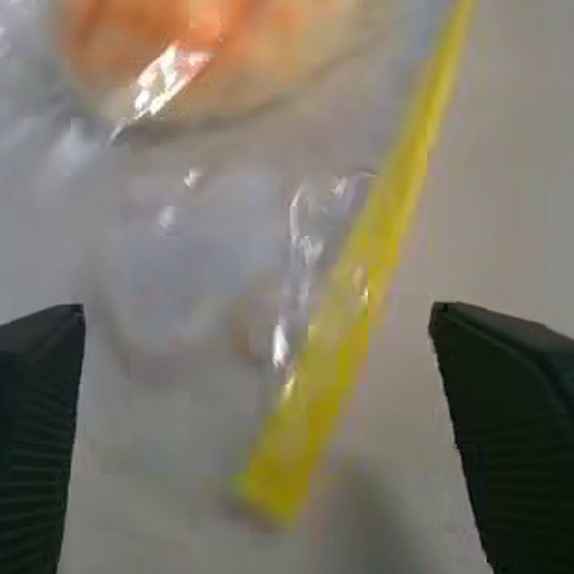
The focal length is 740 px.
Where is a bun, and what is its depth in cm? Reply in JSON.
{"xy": [203, 6], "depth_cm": 19.4}
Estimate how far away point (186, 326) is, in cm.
14.7
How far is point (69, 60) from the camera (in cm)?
21.2
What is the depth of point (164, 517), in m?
0.125
